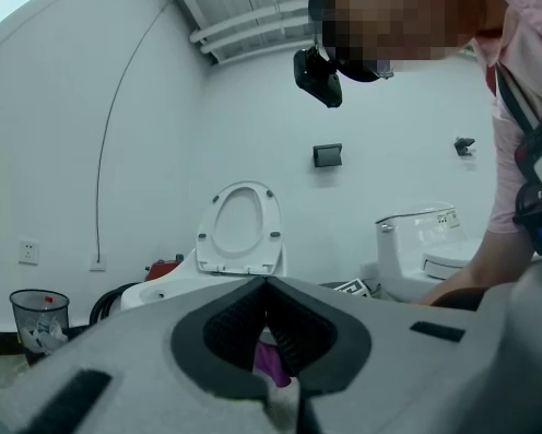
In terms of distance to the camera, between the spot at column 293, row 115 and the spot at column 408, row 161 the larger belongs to the spot at column 293, row 115.
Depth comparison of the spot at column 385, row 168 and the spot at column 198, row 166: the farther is the spot at column 198, row 166.
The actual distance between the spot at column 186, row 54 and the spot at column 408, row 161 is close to 221.9cm.
